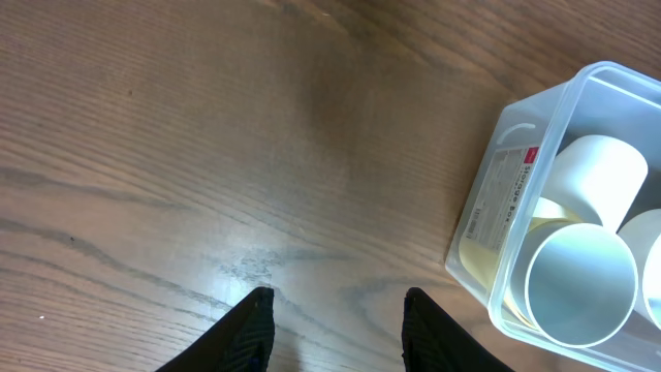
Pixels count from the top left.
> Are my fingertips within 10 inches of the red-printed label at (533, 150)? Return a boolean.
True
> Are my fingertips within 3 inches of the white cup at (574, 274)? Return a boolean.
False
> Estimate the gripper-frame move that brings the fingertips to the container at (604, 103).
7.5 inches to the right, 0.9 inches up and 6.5 inches forward
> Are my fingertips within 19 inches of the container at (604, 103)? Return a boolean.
True
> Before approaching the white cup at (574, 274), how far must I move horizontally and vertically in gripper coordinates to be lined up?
6.3 inches to the right and 3.0 inches down
